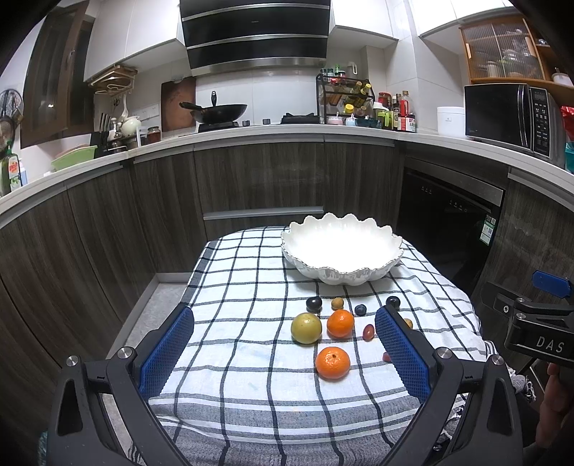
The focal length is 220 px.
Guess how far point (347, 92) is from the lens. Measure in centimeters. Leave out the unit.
108.2
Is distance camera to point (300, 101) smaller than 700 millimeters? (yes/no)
No.
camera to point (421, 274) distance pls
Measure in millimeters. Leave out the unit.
435
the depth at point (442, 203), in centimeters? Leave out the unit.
67.0
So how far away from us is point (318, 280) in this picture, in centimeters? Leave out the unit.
46.2
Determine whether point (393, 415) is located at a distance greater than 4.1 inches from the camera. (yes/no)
Yes.
